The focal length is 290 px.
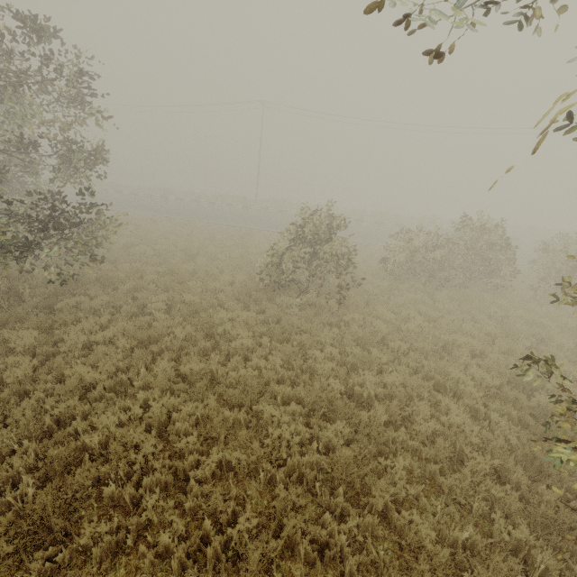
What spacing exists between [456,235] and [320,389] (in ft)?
40.5

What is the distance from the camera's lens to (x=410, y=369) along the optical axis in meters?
7.49

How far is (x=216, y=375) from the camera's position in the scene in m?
6.78

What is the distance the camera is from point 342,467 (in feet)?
15.5

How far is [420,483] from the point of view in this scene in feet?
16.3

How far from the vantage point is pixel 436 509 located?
4.55m

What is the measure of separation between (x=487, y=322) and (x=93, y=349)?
13.0 metres

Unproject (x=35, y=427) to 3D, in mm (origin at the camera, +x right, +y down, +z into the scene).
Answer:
(-4102, 2259, 4680)

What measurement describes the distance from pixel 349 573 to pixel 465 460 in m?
2.95

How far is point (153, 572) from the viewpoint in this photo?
3.60 metres

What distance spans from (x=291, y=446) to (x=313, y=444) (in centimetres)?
39

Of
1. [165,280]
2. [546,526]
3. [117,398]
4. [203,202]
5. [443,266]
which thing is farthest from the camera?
[203,202]

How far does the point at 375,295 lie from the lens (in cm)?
1265

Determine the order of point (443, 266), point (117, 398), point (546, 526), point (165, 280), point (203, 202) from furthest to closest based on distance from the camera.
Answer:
point (203, 202) → point (443, 266) → point (165, 280) → point (117, 398) → point (546, 526)

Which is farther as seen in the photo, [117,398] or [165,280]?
[165,280]

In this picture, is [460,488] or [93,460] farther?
[93,460]

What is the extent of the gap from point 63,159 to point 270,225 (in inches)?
681

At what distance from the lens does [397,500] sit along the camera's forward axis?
4672 millimetres

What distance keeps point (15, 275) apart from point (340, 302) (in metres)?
12.0

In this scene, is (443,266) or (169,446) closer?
(169,446)

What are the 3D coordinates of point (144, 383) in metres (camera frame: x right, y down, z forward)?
(-3.17, 2.10, 6.36)

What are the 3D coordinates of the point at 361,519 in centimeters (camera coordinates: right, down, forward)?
(102, 324, 404)

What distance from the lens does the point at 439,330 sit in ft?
31.4
